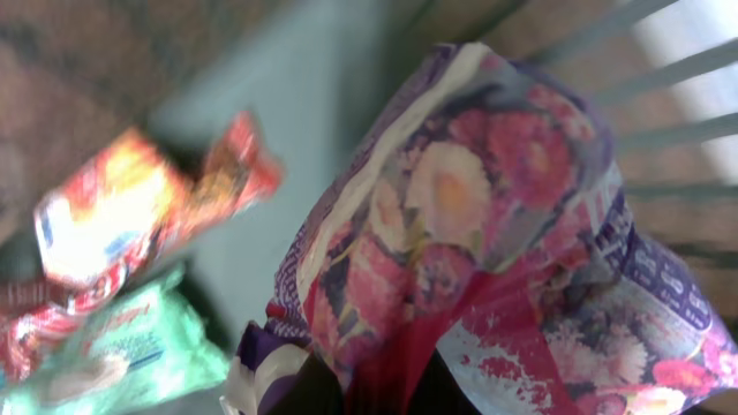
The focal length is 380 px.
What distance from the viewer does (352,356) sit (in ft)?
0.23

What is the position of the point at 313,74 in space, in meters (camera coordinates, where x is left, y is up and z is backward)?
(0.044, 0.103, -0.287)

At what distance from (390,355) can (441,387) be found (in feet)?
0.04

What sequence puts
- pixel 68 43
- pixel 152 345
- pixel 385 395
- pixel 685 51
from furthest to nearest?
1. pixel 685 51
2. pixel 152 345
3. pixel 68 43
4. pixel 385 395

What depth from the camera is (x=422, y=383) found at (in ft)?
0.20

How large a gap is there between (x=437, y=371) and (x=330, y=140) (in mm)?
242

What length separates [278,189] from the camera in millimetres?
279

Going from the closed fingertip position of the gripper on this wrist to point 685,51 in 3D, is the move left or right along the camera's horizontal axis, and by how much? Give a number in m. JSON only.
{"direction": "right", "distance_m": 0.265}

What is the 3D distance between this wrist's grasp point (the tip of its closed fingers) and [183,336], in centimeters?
21.3

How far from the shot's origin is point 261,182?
274mm

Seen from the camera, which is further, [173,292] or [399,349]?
[173,292]

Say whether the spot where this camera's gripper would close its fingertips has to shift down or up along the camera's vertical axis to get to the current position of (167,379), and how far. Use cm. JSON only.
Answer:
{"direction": "down", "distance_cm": 8.6}

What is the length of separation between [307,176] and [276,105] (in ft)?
0.19

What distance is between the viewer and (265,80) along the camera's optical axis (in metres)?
0.28

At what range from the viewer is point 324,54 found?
0.952 ft

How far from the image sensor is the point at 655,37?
315 mm

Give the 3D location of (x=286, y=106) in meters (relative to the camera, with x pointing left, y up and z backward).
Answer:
(0.063, 0.076, -0.281)

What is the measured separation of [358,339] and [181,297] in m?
0.23

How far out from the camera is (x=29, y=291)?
0.764 ft

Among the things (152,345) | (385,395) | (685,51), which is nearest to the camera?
(385,395)

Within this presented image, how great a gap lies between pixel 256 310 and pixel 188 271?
0.182 ft

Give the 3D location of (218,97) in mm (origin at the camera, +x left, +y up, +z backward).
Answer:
(108, 79, -265)

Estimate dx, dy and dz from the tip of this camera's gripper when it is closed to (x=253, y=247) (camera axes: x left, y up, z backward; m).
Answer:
(0.085, 0.005, -0.178)

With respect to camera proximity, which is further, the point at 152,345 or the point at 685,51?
the point at 685,51

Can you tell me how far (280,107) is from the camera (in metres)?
0.28

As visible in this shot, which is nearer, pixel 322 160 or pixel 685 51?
pixel 322 160

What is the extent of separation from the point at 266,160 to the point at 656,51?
0.34 m
